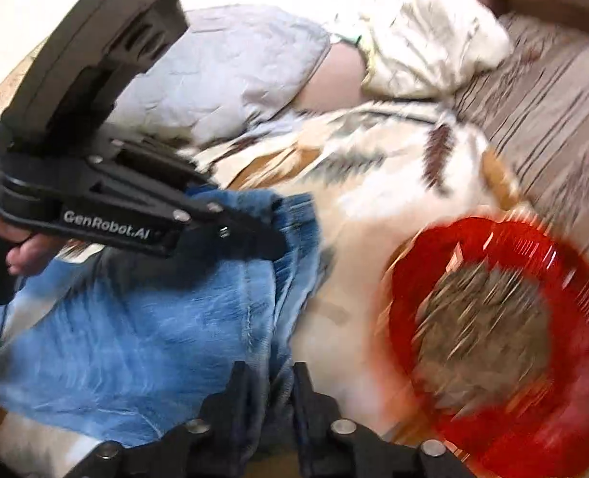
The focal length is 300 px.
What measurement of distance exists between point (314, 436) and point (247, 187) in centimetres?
37.6

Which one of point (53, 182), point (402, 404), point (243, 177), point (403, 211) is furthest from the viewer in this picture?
point (243, 177)

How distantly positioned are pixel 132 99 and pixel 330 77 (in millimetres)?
437

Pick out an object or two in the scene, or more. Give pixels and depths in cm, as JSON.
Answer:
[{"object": "leaf-print blanket", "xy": [382, 154], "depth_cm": 41.2}, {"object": "red dish", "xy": [511, 337], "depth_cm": 17.1}]

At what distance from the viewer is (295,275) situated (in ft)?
0.53

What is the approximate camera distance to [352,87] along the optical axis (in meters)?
0.61

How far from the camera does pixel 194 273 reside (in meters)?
0.16

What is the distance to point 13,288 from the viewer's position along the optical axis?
4.93 inches

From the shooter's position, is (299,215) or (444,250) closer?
(299,215)

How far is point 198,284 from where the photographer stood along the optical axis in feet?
0.52

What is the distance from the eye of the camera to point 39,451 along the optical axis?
14.8 centimetres

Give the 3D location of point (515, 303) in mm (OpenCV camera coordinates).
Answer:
(182, 42, 188)

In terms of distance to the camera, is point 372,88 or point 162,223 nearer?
point 162,223

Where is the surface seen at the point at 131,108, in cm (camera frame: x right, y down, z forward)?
(-34.5, -30.9, 54.3)

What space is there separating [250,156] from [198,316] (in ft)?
1.25

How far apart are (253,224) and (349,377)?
122mm

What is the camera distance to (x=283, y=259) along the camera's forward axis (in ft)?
0.54

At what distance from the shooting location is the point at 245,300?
14.8cm
